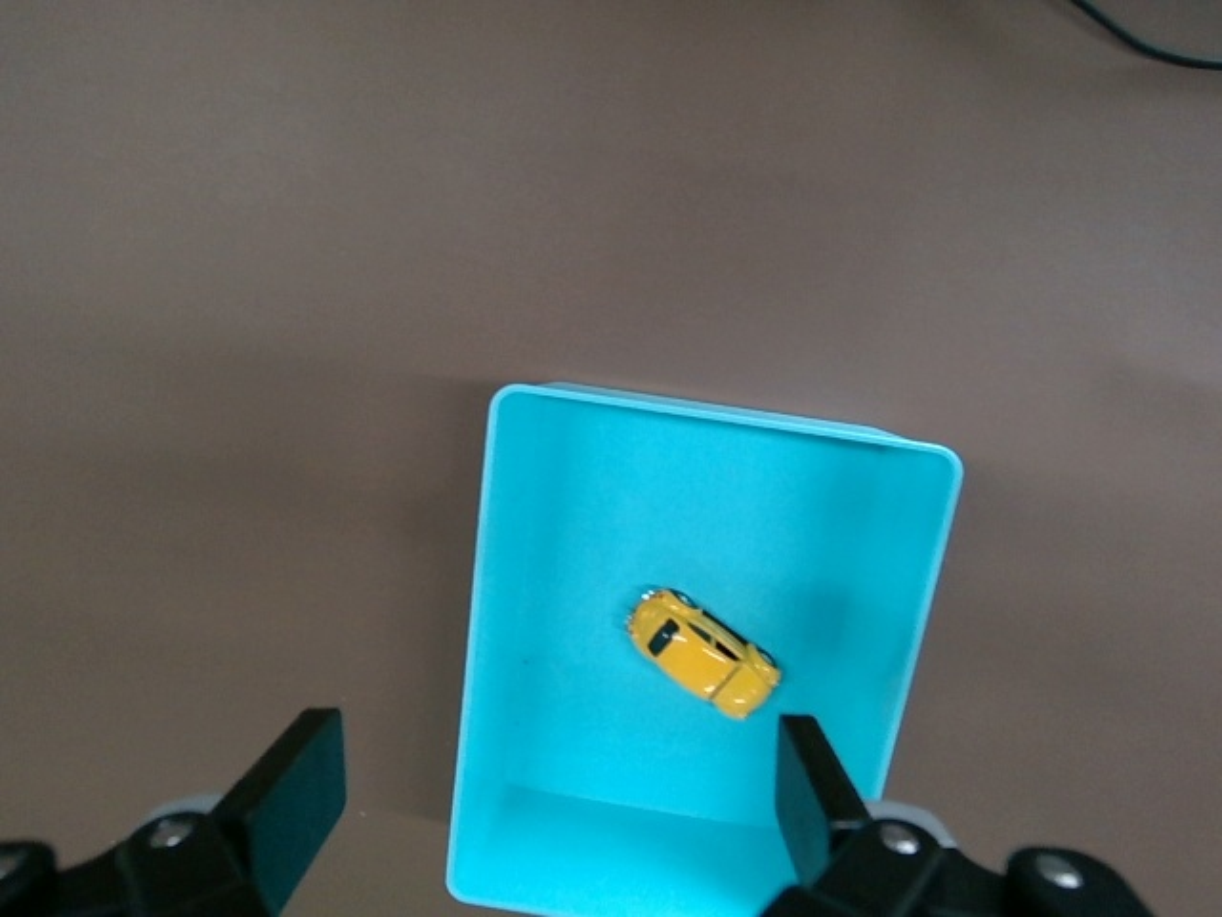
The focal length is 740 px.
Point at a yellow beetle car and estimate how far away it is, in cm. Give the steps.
Pixel: (676, 635)
Edges: (637, 607), (764, 698)
Span in the image = sqrt((764 - 637)^2 + (698 - 607)^2) = 156 px
Physical span: about 10.1 cm
Distance = focal length * physical span / span in the image = 740 * 10.1 / 156 = 47.9 cm
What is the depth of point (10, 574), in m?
0.533
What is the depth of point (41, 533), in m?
0.523
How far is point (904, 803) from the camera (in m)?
0.519
